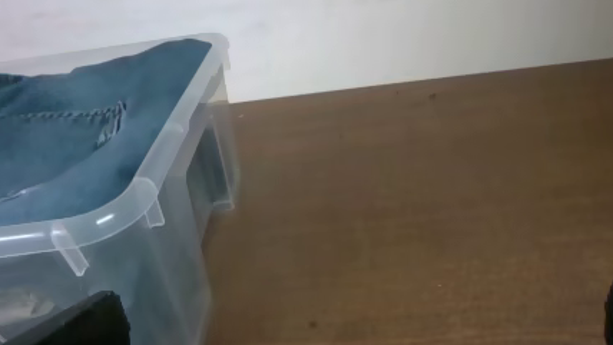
I want to know how far the surface at (201,49) is from the surface at (552,206).
Answer: 31.8 cm
The surface at (151,76): less than 20 cm from camera? True or false?
Answer: false
What's the depth of the surface at (529,344) in this frame?
Answer: 26.3 cm
